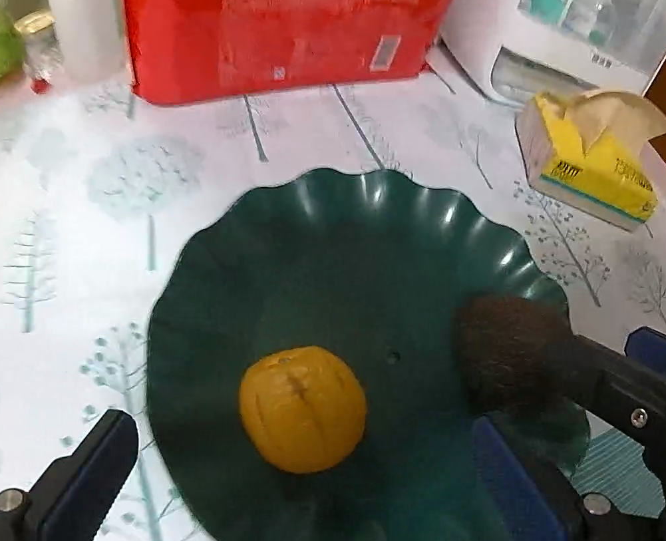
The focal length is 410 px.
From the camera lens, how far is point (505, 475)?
86 mm

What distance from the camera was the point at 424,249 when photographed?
248 mm

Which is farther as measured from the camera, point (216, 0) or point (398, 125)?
point (398, 125)

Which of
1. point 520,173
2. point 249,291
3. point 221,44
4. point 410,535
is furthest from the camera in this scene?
point 520,173

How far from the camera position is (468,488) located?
6.94 inches

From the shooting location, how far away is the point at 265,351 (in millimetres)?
197

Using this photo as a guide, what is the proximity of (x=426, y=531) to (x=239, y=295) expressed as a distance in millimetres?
150

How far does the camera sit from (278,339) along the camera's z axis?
20.2cm

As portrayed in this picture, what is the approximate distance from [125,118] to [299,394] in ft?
0.90

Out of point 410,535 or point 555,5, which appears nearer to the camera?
point 410,535

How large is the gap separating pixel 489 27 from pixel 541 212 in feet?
0.62

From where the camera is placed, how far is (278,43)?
281 millimetres

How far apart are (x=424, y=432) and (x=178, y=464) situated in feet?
0.39

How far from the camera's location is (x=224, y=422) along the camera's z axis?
0.550 ft

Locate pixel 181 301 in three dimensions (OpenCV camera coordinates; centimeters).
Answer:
(-7.2, 1.4, 18.6)

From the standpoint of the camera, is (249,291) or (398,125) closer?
(249,291)

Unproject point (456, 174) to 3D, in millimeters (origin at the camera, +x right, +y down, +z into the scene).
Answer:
(98, -76, 308)

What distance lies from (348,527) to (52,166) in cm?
30.8

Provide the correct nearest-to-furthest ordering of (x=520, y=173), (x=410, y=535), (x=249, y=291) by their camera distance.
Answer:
(x=410, y=535) → (x=249, y=291) → (x=520, y=173)

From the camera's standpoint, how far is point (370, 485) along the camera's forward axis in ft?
0.56

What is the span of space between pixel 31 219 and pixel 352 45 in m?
0.28

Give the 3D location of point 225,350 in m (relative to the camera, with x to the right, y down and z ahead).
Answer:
(-0.051, 0.038, 0.189)

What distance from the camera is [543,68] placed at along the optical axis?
34.5 centimetres
